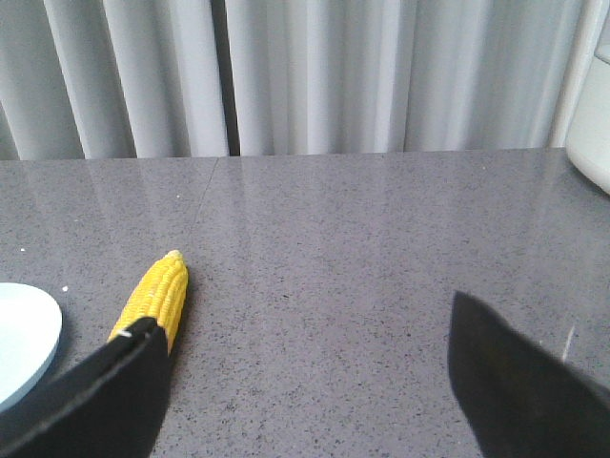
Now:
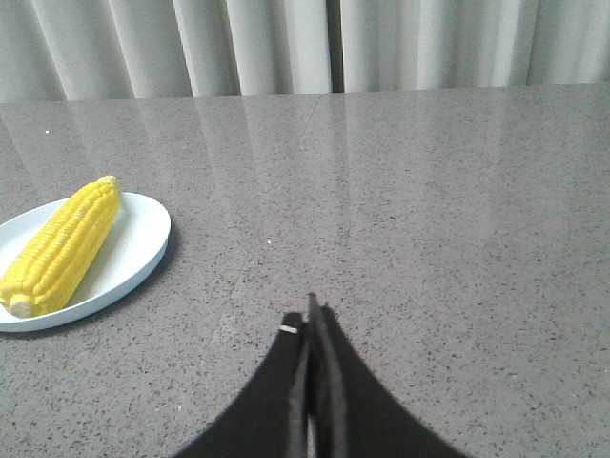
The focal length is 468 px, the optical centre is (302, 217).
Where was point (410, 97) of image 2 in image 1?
[302, 163]
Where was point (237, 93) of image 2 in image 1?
[133, 155]
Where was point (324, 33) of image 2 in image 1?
[219, 102]
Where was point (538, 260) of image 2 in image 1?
[408, 336]
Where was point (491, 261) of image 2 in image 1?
[370, 339]
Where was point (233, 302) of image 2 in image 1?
hidden
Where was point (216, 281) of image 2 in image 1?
hidden
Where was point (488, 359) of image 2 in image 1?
[366, 442]
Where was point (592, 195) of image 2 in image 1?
[452, 266]
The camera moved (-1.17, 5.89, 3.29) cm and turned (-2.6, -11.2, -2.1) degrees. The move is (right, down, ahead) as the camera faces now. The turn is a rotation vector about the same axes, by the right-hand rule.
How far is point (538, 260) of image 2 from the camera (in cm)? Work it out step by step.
Match in image 1: (408, 336)
Lens distortion: small
With the camera's turn undone = (408, 336) rotated by (2.6, 11.2, 2.1) degrees = (504, 326)
Parallax in y = 326 - 260 = 66 px
Pixels from centre = 326 - 217 = 109 px
Depth = (focal length * move down - pixels from centre * move ahead) / parallax = (468 * 5.89 - 109 * 3.29) / 66 = (2756.52 - 358.61) / 66 = 2397.91 / 66 = 36.3 cm
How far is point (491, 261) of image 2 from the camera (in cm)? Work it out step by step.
Match in image 1: (370, 339)
Lens distortion: small
With the camera's turn undone = (370, 339) rotated by (2.6, 11.2, 2.1) degrees = (462, 326)
Parallax in y = 326 - 261 = 65 px
Pixels from centre = 326 - 217 = 109 px
Depth = (focal length * move down - pixels from centre * move ahead) / parallax = (468 * 5.89 - 109 * 3.29) / 65 = (2756.52 - 358.61) / 65 = 2397.91 / 65 = 36.9 cm
